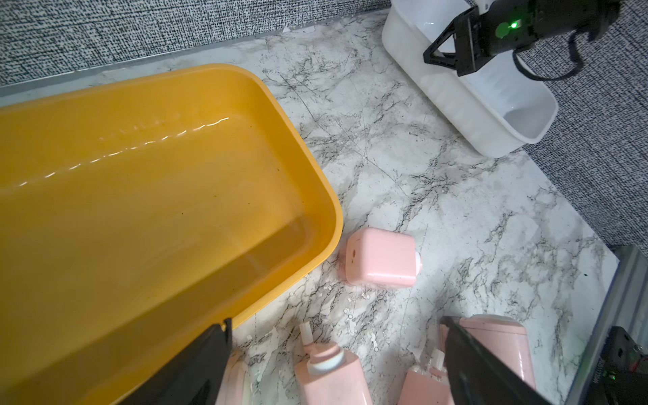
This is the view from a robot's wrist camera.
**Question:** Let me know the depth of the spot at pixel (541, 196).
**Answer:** 440 mm

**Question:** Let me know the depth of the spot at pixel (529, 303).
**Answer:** 351 mm

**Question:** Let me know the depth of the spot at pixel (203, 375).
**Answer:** 79 mm

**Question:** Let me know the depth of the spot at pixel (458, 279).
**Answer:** 331 mm

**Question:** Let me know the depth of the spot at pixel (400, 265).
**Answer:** 230 mm

